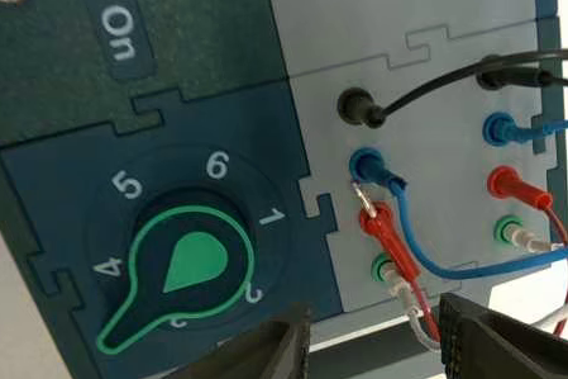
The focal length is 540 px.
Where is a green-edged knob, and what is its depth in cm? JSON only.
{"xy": [191, 266], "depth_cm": 18.5}
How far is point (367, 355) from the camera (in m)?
0.241
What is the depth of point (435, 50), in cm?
20.6
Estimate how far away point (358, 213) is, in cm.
21.7
